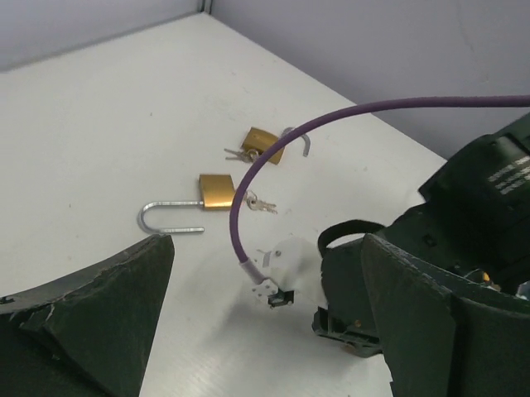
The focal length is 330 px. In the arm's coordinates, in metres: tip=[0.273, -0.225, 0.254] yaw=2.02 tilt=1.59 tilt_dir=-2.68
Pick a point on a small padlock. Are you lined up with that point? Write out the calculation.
Small padlock: at (258, 140)
Going straight down, the gripper lands at: (196, 368)
Error right in the picture ≈ 0.046 m
Error up in the picture ≈ 0.345 m
Picture right, in the arm's axes = (cos(yaw), sin(yaw)) = (cos(2.02), sin(2.02)) = (-0.434, 0.901)
Picture up, in the arm's axes = (-sin(yaw), cos(yaw)) = (-0.901, -0.434)
Move = error right · picture right + error up · picture up = 0.046 · (-0.434, 0.901) + 0.345 · (-0.901, -0.434) = (-0.331, -0.108) m
New position = tip + move = (0.273, -0.225) + (-0.331, -0.108) = (-0.058, -0.333) m
Length of the move = √((-0.331)² + (-0.108)²) = 0.348 m
Lined up (within 0.02 m)? 0.348 ≥ 0.02, so no
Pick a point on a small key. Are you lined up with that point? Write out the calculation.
Small key: at (257, 204)
Going straight down, the gripper lands at: (196, 368)
Error right in the picture ≈ 0.053 m
Error up in the picture ≈ 0.223 m
Picture right, in the arm's axes = (cos(yaw), sin(yaw)) = (cos(2.02), sin(2.02)) = (-0.434, 0.901)
Picture up, in the arm's axes = (-sin(yaw), cos(yaw)) = (-0.901, -0.434)
Move = error right · picture right + error up · picture up = 0.053 · (-0.434, 0.901) + 0.223 · (-0.901, -0.434) = (-0.224, -0.049) m
New position = tip + move = (0.273, -0.225) + (-0.224, -0.049) = (0.049, -0.274) m
Length of the move = √((-0.224)² + (-0.049)²) = 0.229 m
Lined up (within 0.02 m)? 0.229 ≥ 0.02, so no
